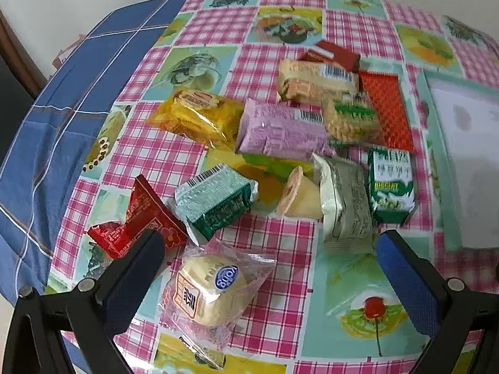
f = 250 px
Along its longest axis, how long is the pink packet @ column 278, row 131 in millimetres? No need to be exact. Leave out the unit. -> 82
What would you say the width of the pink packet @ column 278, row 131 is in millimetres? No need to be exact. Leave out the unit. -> 48
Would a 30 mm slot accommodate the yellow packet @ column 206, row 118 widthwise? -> no
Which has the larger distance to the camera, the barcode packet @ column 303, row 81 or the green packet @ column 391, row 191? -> barcode packet
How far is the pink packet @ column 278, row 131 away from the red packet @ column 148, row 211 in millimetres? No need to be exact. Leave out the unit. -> 133
